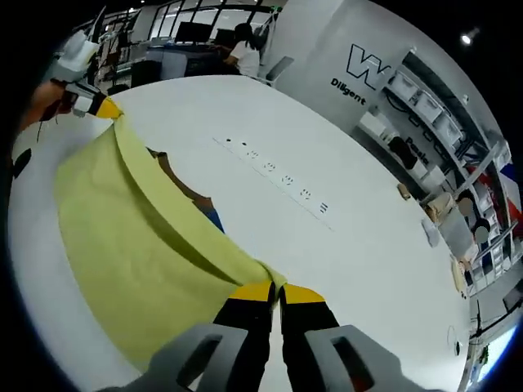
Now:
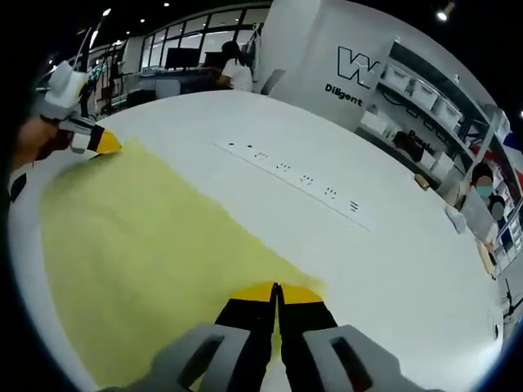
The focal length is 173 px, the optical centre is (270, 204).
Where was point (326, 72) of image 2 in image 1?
[335, 66]
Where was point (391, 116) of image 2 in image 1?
[391, 120]
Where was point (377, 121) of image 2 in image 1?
[376, 122]
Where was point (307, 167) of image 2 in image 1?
[288, 177]
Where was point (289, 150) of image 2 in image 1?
[277, 160]
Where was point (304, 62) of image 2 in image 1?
[314, 54]
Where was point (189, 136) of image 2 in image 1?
[200, 141]
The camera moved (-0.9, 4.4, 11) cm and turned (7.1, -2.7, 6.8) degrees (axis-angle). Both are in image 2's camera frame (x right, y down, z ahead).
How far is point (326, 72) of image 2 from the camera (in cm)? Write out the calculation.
Same point in image 1: (335, 66)
Lens distortion: too large to triangulate
Depth ≈ 172.4 cm
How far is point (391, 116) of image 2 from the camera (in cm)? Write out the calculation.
Same point in image 1: (391, 120)
Lens distortion: too large to triangulate
Depth ≈ 163.9 cm
